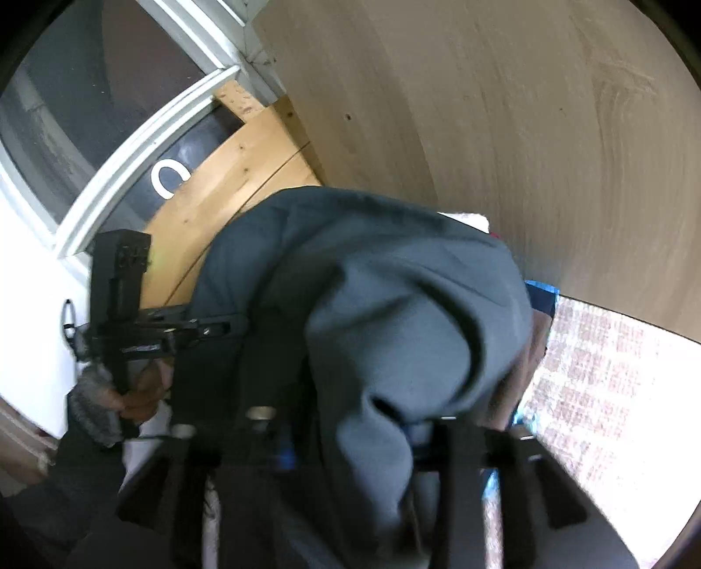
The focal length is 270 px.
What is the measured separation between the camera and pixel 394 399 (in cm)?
7.7

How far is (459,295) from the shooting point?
0.09 m

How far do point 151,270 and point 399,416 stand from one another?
0.44 metres

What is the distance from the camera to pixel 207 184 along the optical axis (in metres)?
0.38

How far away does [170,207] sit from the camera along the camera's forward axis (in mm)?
347

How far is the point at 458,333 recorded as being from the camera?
93mm

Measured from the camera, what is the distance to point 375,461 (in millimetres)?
65

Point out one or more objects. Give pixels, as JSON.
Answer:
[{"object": "patterned mat", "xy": [604, 394]}, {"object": "garment", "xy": [376, 306]}]

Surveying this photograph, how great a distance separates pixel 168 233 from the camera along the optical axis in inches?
13.86

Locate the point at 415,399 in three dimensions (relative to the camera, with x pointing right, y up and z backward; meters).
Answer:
(0.021, -0.035, -0.080)

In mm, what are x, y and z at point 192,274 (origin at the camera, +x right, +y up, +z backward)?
(-263, 27, -390)

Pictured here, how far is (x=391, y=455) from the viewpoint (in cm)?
6.7
